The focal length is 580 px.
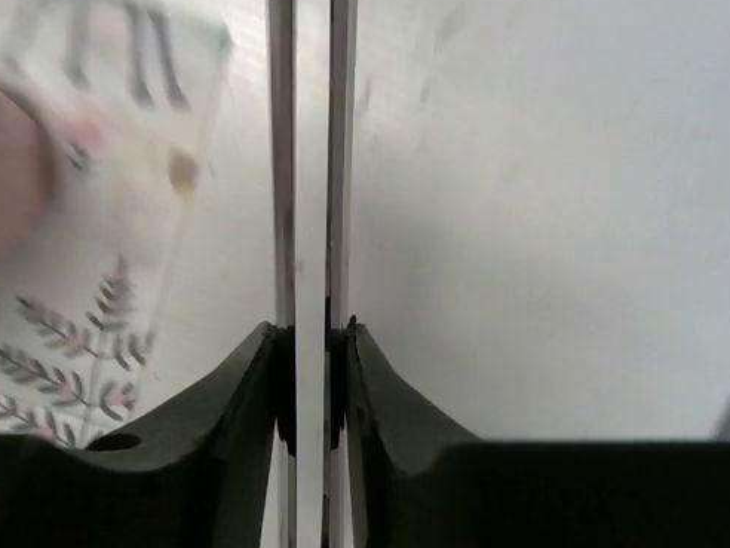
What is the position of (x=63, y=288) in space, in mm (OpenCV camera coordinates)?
(-125, 6, 234)

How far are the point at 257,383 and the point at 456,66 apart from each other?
0.532 ft

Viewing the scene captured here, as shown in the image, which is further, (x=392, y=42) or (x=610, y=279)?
(x=610, y=279)

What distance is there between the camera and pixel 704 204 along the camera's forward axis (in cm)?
23.5

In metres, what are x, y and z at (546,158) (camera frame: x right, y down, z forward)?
(0.071, -0.045, 0.229)

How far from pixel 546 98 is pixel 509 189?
37 millimetres

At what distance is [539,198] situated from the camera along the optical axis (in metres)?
0.233

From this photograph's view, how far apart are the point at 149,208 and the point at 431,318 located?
0.401ft

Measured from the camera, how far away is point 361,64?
22.0 centimetres

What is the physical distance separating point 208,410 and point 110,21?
185 millimetres

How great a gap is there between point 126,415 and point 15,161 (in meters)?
0.114

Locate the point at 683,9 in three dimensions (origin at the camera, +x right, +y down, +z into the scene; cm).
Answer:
(11.9, -9.9, 22.0)

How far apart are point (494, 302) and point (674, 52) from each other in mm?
116

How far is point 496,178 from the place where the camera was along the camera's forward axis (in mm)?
231

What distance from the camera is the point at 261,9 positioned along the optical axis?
0.704 feet

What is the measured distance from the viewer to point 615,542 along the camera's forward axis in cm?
3.2

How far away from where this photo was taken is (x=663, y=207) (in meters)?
0.235

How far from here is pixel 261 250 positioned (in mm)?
233

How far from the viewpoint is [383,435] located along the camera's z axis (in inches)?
3.10
